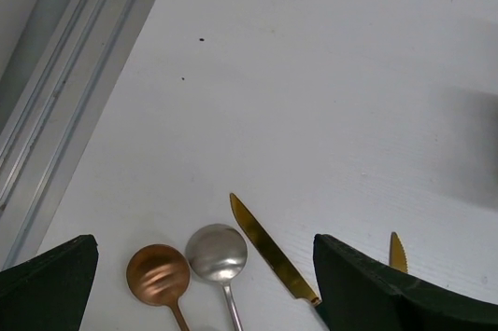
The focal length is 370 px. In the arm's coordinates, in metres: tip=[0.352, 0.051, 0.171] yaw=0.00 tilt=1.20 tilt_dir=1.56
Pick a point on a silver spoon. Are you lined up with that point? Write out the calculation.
Silver spoon: pixel (216, 253)
Going straight down, the gripper lands at: (204, 281)
Gap right in the image ≈ 0.009 m
Gap up in the image ≈ 0.022 m
Image right, in the arm's axes = (cos(yaw), sin(yaw)) = (cos(0.00), sin(0.00)) = (1.000, 0.000)
Image up, in the arm's axes = (-sin(yaw), cos(yaw)) = (0.000, 1.000)
Move = gap right · image right + gap up · image up = 0.009 · (1.000, 0.000) + 0.022 · (0.000, 1.000) = (0.009, 0.022) m
Target = tip + move = (0.352, 0.051) + (0.009, 0.022) = (0.361, 0.073) m
Length of the move = √(0.009² + 0.022²) = 0.024 m
Lined up (within 0.02 m)? 0.024 ≥ 0.02, so no
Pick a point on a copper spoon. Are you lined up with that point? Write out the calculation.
Copper spoon: pixel (157, 274)
Going straight down, the gripper lands at: (204, 281)
Gap right in the image ≈ -0.037 m
Gap up in the image ≈ 0.003 m
Image right, in the arm's axes = (cos(yaw), sin(yaw)) = (cos(0.00), sin(0.00)) = (1.000, 0.000)
Image up, in the arm's axes = (-sin(yaw), cos(yaw)) = (0.000, 1.000)
Move = gap right · image right + gap up · image up = -0.037 · (1.000, 0.000) + 0.003 · (0.000, 1.000) = (-0.037, 0.003) m
Target = tip + move = (0.352, 0.051) + (-0.037, 0.003) = (0.315, 0.054) m
Length of the move = √((-0.037)² + 0.003²) = 0.037 m
Lined up (within 0.02 m)? 0.037 ≥ 0.02, so no
